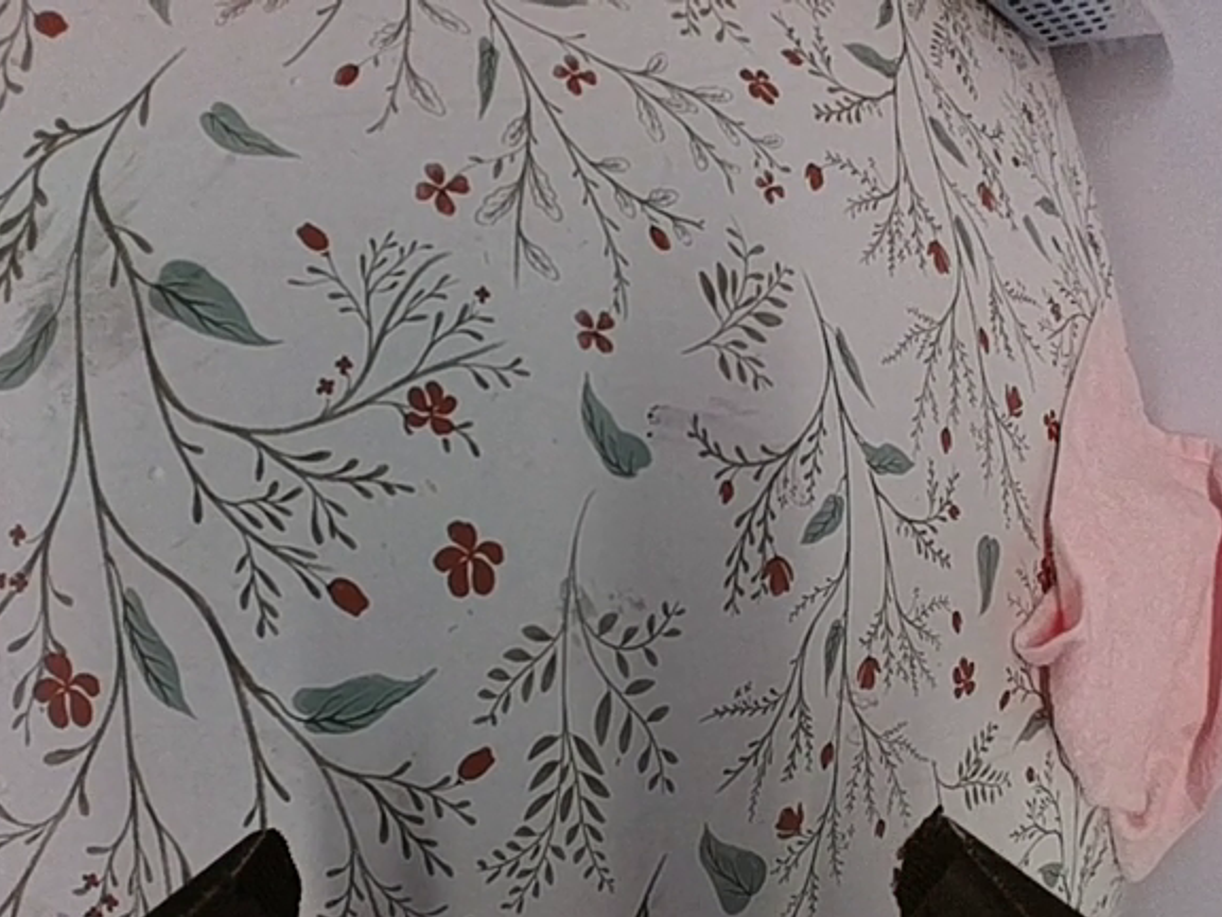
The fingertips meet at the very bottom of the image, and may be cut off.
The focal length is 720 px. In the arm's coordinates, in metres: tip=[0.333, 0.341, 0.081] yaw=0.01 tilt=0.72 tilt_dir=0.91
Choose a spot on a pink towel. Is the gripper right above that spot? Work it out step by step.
Pink towel: pixel (1146, 631)
Spot straight below the gripper: (449, 764)
Gap right in the picture ~ 0.354 m
Gap up in the picture ~ -0.001 m
Picture right, in the arm's axes = (cos(yaw), sin(yaw)) = (cos(0.01), sin(0.01)) = (1.000, 0.010)
Picture up, in the arm's axes = (-sin(yaw), cos(yaw)) = (-0.010, 1.000)
Move = gap right * picture right + gap up * picture up = 0.354 * (1.000, 0.010) + (-0.001) * (-0.010, 1.000) = (0.354, 0.003) m
Goal = tip + move = (0.333, 0.341) + (0.354, 0.003) = (0.687, 0.344) m
Length of the move = sqrt(0.354**2 + 0.003**2) = 0.354 m
Lined up (within 0.02 m)? 0.354 >= 0.02, so no
